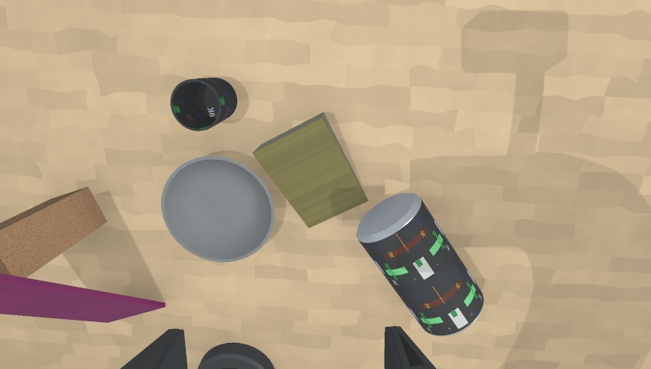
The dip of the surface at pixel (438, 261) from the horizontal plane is 32 degrees.
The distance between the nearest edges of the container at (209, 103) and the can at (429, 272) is 15 centimeters.
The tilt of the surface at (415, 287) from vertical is 72 degrees.
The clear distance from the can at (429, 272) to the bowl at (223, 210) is 8 centimeters.
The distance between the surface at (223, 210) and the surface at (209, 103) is 10 centimeters.
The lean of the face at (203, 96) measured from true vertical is 90 degrees.
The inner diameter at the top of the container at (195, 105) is 4 centimeters.
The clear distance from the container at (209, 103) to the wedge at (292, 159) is 4 centimeters.
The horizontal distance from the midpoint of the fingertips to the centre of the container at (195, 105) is 12 centimeters.
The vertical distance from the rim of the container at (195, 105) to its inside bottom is 5 centimeters.
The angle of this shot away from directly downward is 19 degrees.
